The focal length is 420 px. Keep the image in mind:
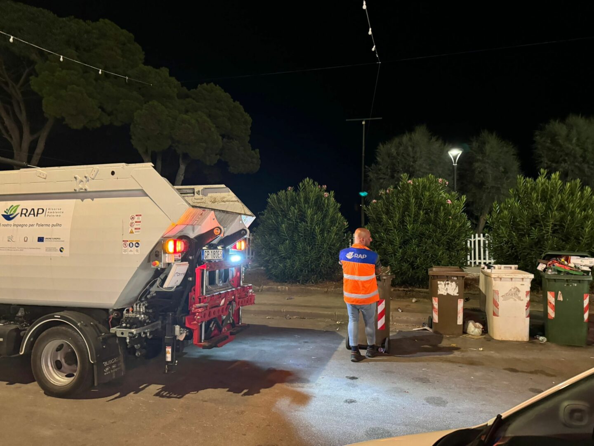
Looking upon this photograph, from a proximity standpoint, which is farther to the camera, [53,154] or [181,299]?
[53,154]

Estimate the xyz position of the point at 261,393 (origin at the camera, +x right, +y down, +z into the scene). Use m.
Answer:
(-0.40, 1.93, 4.76)

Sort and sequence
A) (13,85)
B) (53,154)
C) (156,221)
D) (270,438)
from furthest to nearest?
(53,154)
(13,85)
(156,221)
(270,438)

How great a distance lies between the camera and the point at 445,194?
36.6ft

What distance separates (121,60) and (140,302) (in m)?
16.8

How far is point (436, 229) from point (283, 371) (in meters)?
6.96

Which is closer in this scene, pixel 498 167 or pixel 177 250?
pixel 177 250

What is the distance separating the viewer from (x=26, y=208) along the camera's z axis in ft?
17.4

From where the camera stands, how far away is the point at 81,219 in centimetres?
504

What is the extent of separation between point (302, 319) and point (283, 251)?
3.52 metres

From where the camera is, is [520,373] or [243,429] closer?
[243,429]

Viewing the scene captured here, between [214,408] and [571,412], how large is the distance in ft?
11.5

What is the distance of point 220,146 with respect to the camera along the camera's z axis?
22.9 metres

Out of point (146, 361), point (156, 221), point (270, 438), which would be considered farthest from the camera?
point (146, 361)

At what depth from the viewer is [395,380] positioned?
203 inches

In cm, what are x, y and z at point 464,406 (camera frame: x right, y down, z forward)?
(173, 190, 435)

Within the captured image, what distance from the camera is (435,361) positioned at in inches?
235

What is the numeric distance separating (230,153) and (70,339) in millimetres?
20198

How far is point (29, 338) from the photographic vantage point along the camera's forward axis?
4.92 metres

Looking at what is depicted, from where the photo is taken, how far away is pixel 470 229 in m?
11.2

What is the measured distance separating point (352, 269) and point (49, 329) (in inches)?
151

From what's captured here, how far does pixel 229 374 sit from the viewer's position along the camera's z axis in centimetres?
544

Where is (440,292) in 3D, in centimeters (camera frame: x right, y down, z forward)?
(248, 120, 729)
